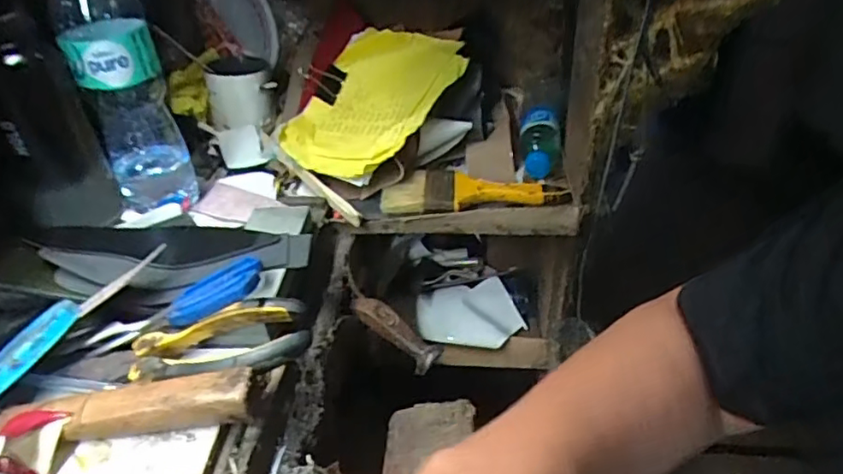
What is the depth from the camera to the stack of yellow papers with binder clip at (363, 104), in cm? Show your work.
Opposite edges: (426, 34), (314, 172)
Physical span across the view ≈ 22.3 cm
Span in the image = √((426 − 314)² + (172 − 34)²) = 178 px
Focal length ≈ 600 px
Distance = focal length × physical span ÷ span in the image = 600 × 22.3 ÷ 178 = 75.2 cm
